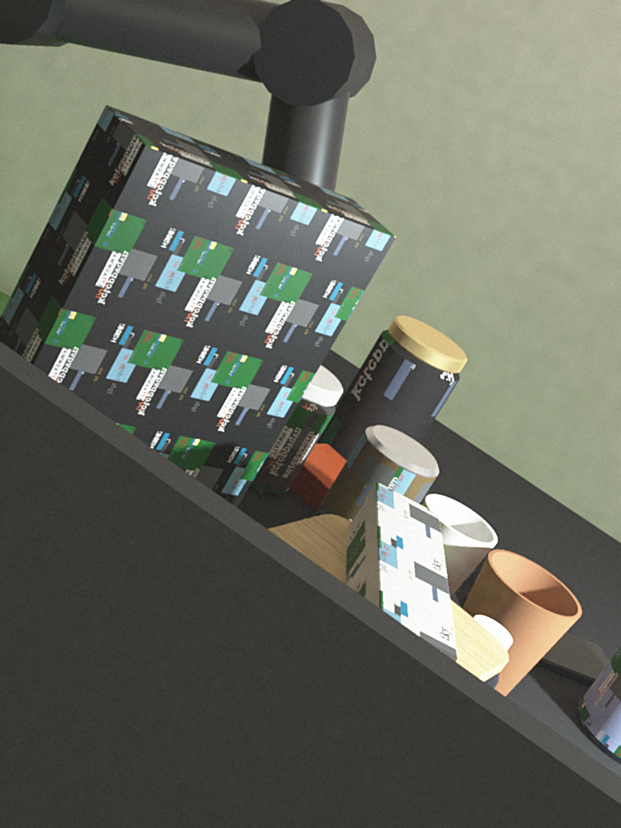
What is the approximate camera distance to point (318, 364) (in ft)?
3.150

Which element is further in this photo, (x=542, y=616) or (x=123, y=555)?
(x=542, y=616)

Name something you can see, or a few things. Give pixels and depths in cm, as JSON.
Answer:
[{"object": "jar", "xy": [397, 385], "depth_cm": 128.4}]

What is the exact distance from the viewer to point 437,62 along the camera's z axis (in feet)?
11.632

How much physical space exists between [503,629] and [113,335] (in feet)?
1.091

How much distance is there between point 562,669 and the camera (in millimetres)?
1189

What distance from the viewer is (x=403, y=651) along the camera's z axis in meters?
0.539

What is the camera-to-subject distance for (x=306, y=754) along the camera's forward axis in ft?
1.836

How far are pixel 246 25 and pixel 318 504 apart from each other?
0.419m

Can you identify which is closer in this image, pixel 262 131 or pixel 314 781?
pixel 314 781

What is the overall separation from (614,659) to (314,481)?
0.294 m

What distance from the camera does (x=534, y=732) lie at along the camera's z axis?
1.760 ft

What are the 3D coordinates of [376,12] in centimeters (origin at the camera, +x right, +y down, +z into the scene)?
(16.5, -100.3, 353.2)

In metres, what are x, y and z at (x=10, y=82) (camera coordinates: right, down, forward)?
(-0.789, -0.872, 3.715)

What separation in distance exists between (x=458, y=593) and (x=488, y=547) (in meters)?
0.146

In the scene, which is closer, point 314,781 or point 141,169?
point 314,781

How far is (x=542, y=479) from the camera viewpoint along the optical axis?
381.2cm

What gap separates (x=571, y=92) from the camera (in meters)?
3.519
